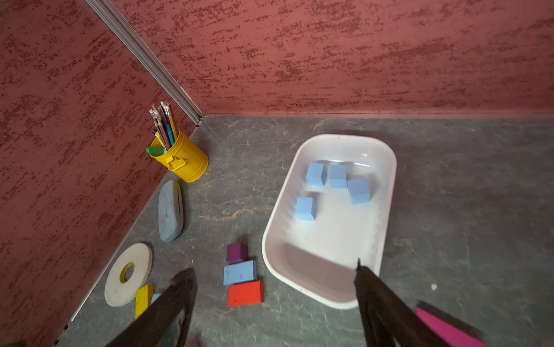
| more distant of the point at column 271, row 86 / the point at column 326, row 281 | The point at column 271, row 86 |
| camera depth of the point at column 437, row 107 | 15.1 inches |
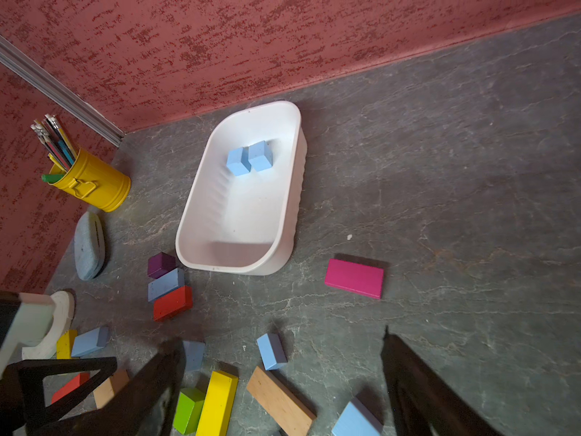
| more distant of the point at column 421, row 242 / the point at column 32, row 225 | The point at column 32, row 225 |
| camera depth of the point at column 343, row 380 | 9.9 inches |
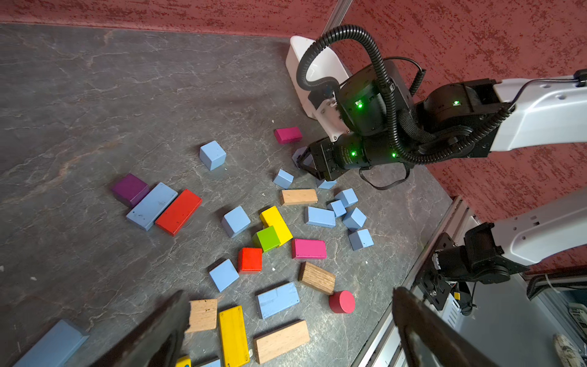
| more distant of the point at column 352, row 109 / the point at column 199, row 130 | The point at column 199, row 130 |
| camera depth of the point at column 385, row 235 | 18.3 inches |
